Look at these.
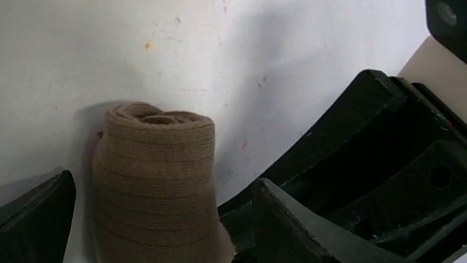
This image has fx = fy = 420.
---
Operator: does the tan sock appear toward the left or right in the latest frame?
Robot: left
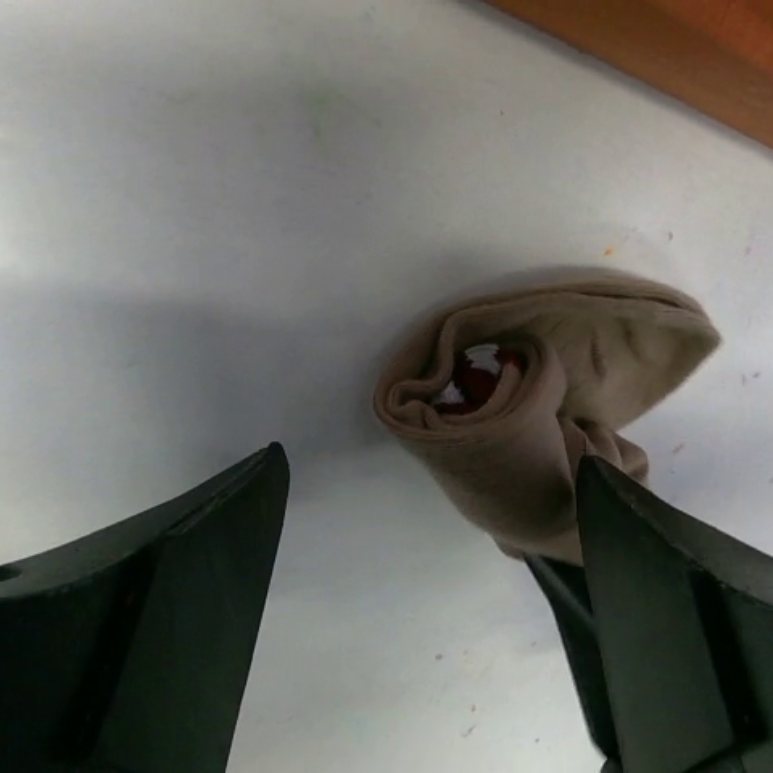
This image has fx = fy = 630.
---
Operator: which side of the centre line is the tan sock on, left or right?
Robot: right
